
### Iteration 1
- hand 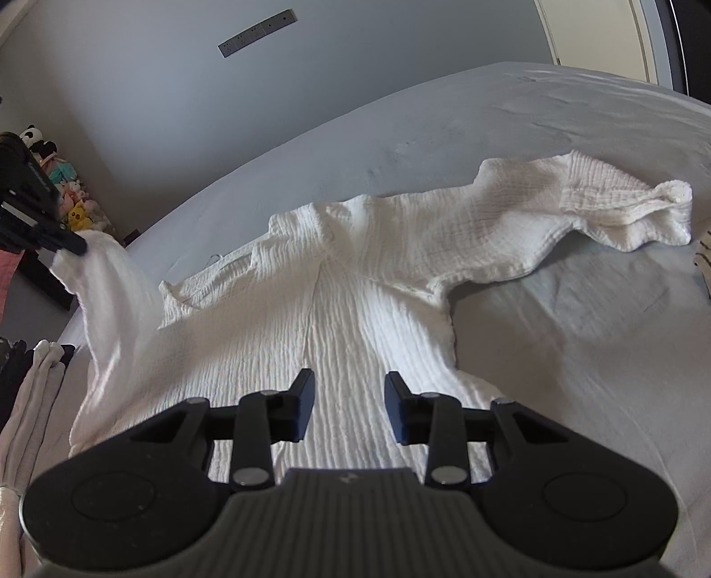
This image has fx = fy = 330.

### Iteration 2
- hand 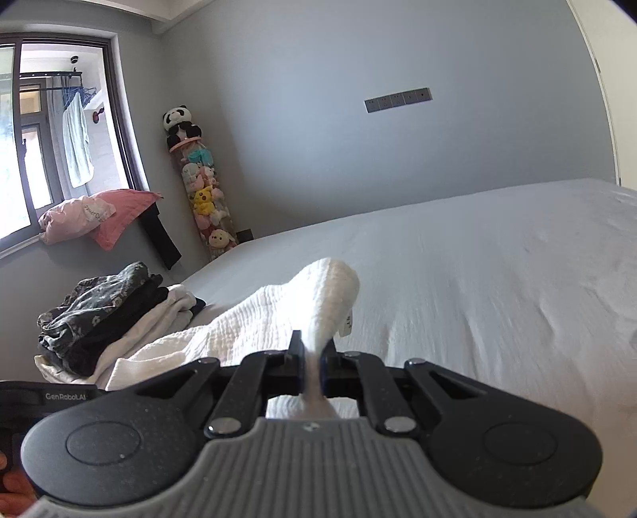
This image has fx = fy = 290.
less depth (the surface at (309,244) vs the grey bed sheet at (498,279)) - The grey bed sheet at (498,279)
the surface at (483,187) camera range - 65 in
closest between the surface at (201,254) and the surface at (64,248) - The surface at (64,248)
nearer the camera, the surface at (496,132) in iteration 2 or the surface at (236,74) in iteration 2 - The surface at (496,132) in iteration 2
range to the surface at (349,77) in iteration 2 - 64 in
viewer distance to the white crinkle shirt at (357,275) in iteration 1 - 12 in
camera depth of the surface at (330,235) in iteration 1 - 15 in
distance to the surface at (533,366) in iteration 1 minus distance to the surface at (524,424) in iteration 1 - 4 in
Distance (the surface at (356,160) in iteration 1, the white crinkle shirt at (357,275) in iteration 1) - 13 in
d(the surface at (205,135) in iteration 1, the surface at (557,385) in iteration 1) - 77 in
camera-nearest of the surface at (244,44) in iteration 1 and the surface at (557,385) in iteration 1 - The surface at (557,385) in iteration 1
